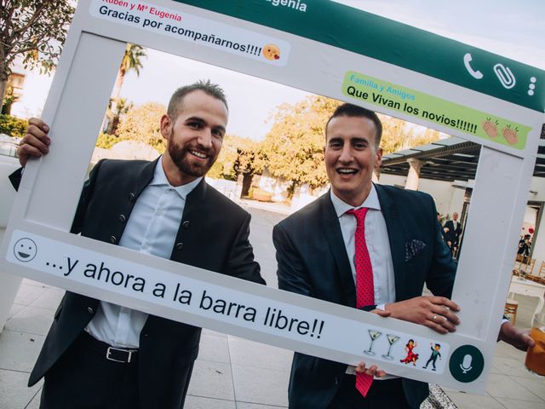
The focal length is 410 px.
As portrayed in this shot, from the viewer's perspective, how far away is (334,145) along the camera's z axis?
5.69 feet

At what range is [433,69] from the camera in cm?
172

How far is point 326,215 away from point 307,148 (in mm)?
309

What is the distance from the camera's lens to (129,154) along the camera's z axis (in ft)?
5.68

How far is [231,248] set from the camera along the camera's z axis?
5.72 feet

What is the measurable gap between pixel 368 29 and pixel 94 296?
1.52 metres

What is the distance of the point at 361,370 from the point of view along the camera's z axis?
1.63m

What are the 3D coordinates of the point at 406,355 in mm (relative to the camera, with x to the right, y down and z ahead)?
(549, 618, 1680)

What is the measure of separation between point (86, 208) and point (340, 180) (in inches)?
42.1

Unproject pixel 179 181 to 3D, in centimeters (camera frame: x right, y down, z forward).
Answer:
(-40, -10, 175)

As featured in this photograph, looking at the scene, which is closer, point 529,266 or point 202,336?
point 202,336

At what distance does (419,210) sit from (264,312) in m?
0.83

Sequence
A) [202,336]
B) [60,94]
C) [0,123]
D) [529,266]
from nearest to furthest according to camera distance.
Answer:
[60,94]
[202,336]
[0,123]
[529,266]

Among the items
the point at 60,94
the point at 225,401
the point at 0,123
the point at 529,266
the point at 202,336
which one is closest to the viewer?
the point at 60,94

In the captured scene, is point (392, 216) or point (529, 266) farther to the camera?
point (529, 266)

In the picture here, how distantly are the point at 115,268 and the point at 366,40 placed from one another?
4.44 ft

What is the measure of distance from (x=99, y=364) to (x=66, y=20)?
5.38m

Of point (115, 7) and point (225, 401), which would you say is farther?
point (225, 401)

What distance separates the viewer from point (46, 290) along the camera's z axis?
4898 mm

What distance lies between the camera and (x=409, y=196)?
188cm

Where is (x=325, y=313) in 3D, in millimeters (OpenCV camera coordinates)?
(212, 433, 1639)

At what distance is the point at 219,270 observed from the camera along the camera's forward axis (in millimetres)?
1694

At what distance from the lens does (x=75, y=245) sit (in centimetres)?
157
